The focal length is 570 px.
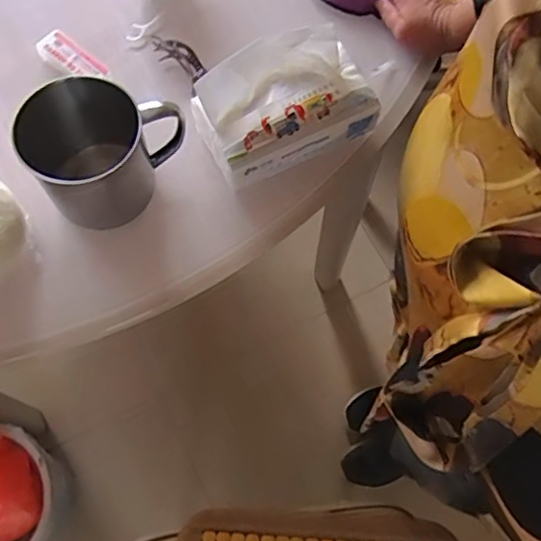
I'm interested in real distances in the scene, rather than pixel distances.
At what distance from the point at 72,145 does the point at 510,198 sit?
45.3cm

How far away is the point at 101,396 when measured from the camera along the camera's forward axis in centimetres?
126.9

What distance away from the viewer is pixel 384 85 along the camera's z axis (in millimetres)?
626

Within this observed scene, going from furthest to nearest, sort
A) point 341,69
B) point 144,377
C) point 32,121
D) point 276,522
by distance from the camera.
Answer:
point 144,377, point 276,522, point 341,69, point 32,121

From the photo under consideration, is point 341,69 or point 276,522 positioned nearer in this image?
point 341,69

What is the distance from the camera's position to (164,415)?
1.338m

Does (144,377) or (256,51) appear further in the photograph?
(144,377)

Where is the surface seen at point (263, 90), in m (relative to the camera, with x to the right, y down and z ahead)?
(-0.007, -0.171, 0.544)

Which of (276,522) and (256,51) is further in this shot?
(276,522)

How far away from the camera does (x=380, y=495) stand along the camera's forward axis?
116.2cm

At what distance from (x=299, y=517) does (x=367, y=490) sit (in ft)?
1.555

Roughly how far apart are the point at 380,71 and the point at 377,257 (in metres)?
0.791

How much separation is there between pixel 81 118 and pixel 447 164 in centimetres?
39.6

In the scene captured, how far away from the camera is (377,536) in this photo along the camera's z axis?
2.443ft

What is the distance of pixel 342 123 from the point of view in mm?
543

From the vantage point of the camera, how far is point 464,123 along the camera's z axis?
24.5 centimetres

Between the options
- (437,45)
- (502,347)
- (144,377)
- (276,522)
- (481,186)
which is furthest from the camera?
(144,377)

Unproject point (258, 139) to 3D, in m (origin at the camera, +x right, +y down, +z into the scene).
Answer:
(-0.011, -0.119, 0.520)

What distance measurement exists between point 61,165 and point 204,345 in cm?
83.8

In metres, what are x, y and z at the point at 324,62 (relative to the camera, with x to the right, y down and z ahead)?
(0.052, -0.200, 0.549)

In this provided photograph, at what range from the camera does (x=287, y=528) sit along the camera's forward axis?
29.53 inches

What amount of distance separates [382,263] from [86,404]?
0.755 metres

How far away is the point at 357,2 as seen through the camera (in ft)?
2.145
